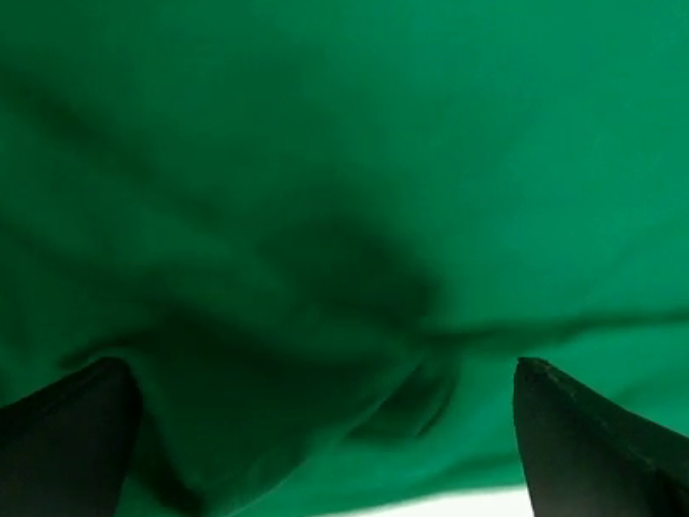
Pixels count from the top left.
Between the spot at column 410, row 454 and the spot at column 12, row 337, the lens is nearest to the spot at column 12, row 337.
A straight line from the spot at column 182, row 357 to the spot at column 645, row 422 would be 4.3 inches long.
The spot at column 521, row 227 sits 6.7 inches from the camera.
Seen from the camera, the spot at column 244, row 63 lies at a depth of 5.0 inches.
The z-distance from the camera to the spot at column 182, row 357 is 6.6 inches.
